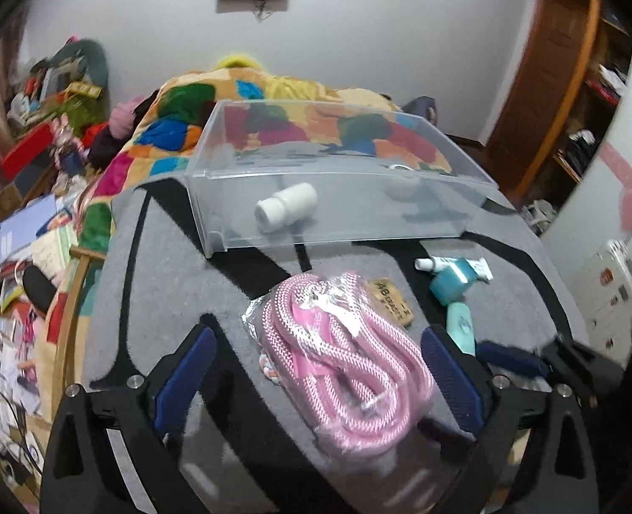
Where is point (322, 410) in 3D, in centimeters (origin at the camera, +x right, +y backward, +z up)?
(0.3, -11.3, -7.6)

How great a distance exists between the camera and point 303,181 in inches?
6.34

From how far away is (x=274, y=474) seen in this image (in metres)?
0.106

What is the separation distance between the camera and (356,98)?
747 mm

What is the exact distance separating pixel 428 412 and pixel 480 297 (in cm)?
12.0

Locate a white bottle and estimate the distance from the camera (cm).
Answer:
[287,206], 17.6 cm

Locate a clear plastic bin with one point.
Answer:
[407,212]

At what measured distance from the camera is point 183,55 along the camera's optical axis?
1.043 meters

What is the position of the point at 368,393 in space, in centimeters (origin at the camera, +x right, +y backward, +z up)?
(2.7, -12.0, -7.1)

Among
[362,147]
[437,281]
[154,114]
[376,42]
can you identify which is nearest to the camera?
[437,281]

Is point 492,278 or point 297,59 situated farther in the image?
point 297,59

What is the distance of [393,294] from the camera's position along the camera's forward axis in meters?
0.181

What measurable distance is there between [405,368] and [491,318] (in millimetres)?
123

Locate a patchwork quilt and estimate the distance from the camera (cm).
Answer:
(276,109), 25.1 cm

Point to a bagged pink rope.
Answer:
(344, 354)

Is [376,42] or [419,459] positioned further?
[376,42]

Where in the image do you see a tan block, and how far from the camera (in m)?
[392, 301], 0.176 m

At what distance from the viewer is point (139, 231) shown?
0.196 metres

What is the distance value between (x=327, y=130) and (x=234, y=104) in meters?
0.112

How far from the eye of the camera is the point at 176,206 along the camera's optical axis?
0.222m

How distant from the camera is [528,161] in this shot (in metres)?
1.449

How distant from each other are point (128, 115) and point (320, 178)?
34.44 inches

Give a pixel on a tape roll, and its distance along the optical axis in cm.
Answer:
[400, 185], 17.7 cm
